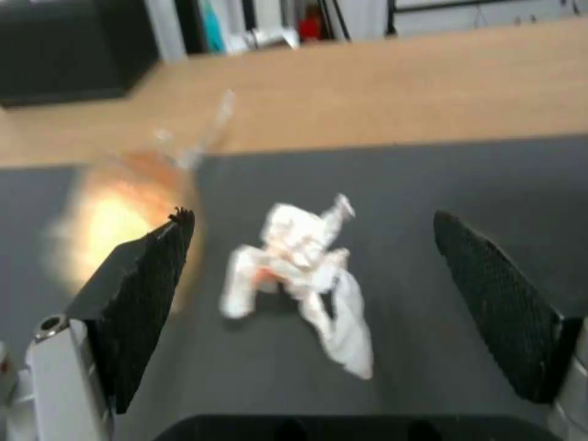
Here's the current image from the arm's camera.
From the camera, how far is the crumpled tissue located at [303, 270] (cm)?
16.3
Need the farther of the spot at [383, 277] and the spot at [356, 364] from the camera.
spot at [383, 277]
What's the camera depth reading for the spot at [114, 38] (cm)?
38.3
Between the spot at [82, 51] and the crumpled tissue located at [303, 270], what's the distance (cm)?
39.8
